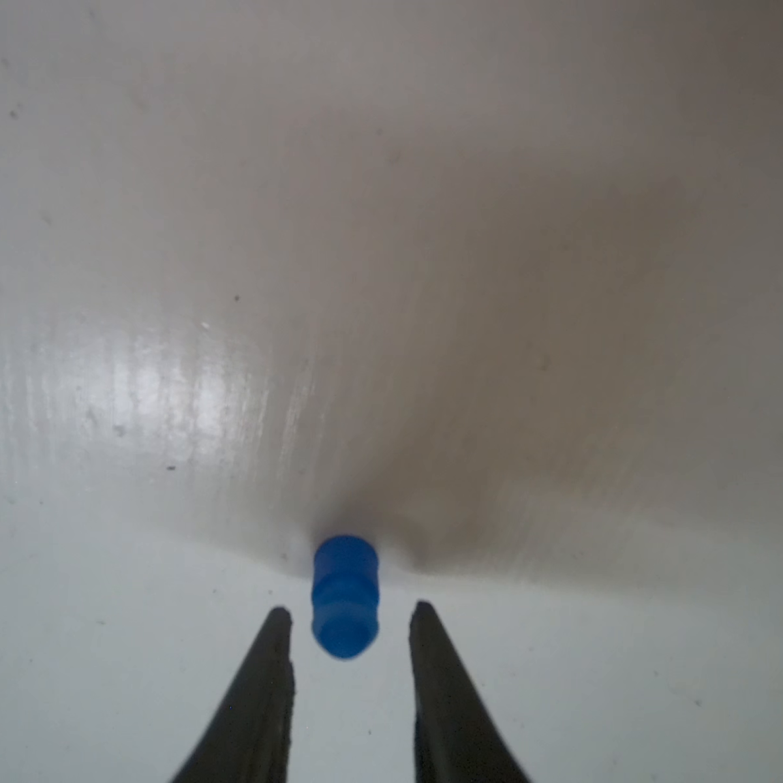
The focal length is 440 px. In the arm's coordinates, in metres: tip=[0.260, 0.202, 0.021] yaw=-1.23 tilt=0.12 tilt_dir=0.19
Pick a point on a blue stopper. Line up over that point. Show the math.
Blue stopper: pixel (346, 561)
Where the gripper would land: (343, 634)
Gap right in the image: about 0.001 m
Gap up in the image: about 0.010 m
Image right, in the arm's axes = (cos(yaw), sin(yaw)) = (cos(-1.23), sin(-1.23)) = (0.334, -0.942)
Image up, in the arm's axes = (-sin(yaw), cos(yaw)) = (0.942, 0.334)
Move = gap right * image right + gap up * image up = 0.001 * (0.334, -0.942) + 0.010 * (0.942, 0.334) = (0.010, 0.002) m
Target = tip + move = (0.260, 0.202) + (0.010, 0.002) = (0.270, 0.204) m
Length of the move = sqrt(0.010^2 + 0.002^2) = 0.010 m
Lined up already (within 0.02 m)? 0.010 < 0.02, so yes
